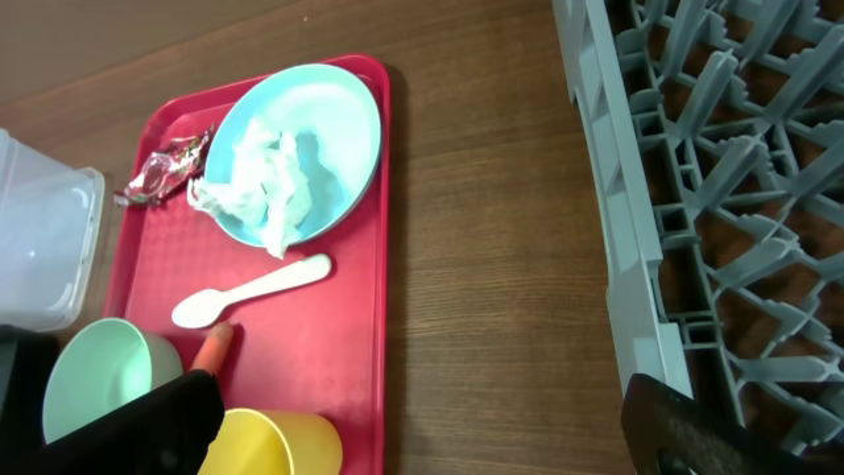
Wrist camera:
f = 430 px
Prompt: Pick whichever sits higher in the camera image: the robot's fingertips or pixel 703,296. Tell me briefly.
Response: Pixel 703,296 is higher in the camera image.

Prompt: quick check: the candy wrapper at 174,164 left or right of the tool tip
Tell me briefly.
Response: Left, as far as I can tell.

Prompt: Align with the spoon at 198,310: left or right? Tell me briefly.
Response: Left, I think.

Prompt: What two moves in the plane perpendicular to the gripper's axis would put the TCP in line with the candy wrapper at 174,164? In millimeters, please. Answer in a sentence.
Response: Move 257mm to the left and 45mm down.

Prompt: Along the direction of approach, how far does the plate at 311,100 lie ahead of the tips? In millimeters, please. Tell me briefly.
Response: 366mm from the fingertips.

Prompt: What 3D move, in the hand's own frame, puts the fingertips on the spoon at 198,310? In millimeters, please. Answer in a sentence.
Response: Shift 198mm to the left, 147mm down and 246mm forward.

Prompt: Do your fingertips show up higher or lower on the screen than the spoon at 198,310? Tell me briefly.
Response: The fingertips are lower in the camera image.

